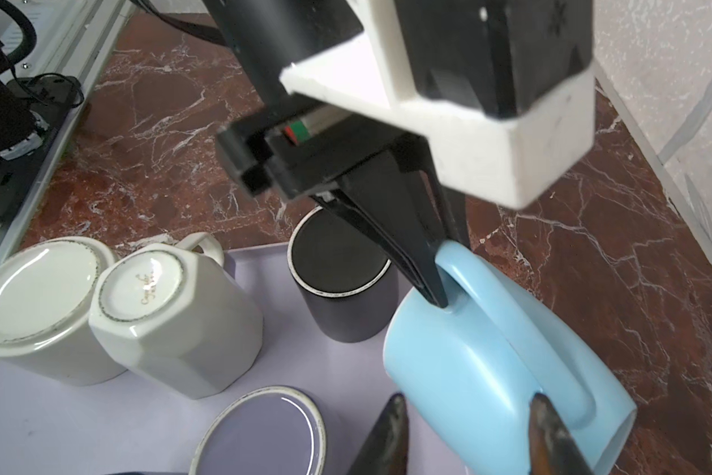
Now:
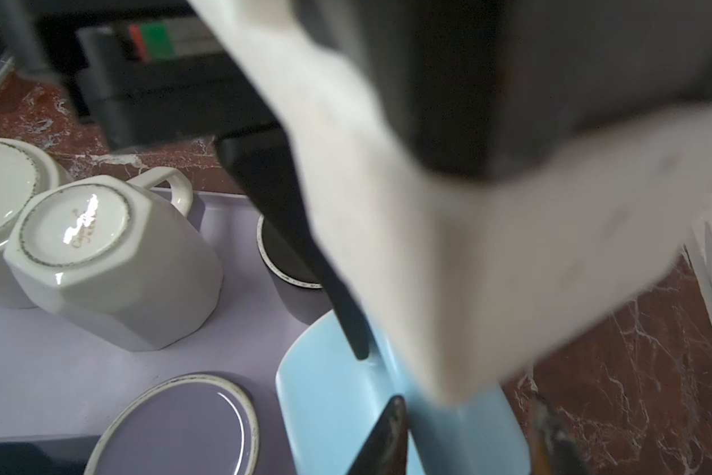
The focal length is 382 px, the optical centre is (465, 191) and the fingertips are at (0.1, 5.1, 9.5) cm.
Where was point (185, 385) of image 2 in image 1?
[255, 397]
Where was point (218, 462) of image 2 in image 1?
[293, 454]
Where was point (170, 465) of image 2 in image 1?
[255, 464]
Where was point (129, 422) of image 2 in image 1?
[216, 435]
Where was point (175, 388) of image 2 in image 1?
[248, 402]
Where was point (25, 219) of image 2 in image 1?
[100, 290]
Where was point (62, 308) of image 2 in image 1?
[140, 358]
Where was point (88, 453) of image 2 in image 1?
[186, 471]
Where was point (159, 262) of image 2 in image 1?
[212, 307]
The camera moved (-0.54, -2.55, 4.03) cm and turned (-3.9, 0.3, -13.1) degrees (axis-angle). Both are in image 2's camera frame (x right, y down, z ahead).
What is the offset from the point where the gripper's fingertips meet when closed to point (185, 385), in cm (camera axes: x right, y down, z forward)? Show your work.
In image 1: (255, 397)
Lens distortion: small
Corrected for the turn = (255, 397) rotated by (3.9, -0.3, 13.1) degrees = (221, 314)
Shift in y = 314 − 385 = -71 px
Pixels from centre = 314 − 191 = 123 px
Depth = (focal length × move down − pixels from centre × move ahead) ÷ shift = (382 × (-2.55) − 123 × 4.03) ÷ (-71) = (-974.1 − 495.69) ÷ (-71) = -1469.79 ÷ (-71) = 20.7 cm
Right of the camera ≈ -15.2 cm
Down from the camera ≈ 9.8 cm
From the fingertips = (right, down, depth) − fingertips = (-15.2, 9.8, 20.7) − (0.1, 5.1, 9.5) = (-15.3, 4.7, 11.2) cm
Would the fingertips close on that exact spot? no
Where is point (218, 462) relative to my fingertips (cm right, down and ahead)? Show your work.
In image 1: (293, 454)
Lens distortion: small
Corrected for the turn = (293, 454) rotated by (3.9, -0.3, 13.1) degrees = (247, 375)
Shift in y = 375 − 462 = -87 px
Pixels from centre = 375 − 191 = 184 px
Depth = (focal length × move down − pixels from centre × move ahead) ÷ shift = (382 × (-2.55) − 184 × 4.03) ÷ (-87) = (-974.1 − 741.52) ÷ (-87) = -1715.62 ÷ (-87) = 19.7 cm
Right of the camera ≈ -12.7 cm
Down from the camera ≈ 13.1 cm
From the fingertips = (right, down, depth) − fingertips = (-12.7, 13.1, 19.7) − (0.1, 5.1, 9.5) = (-12.8, 8.0, 10.2) cm
Would the fingertips close on that exact spot? no
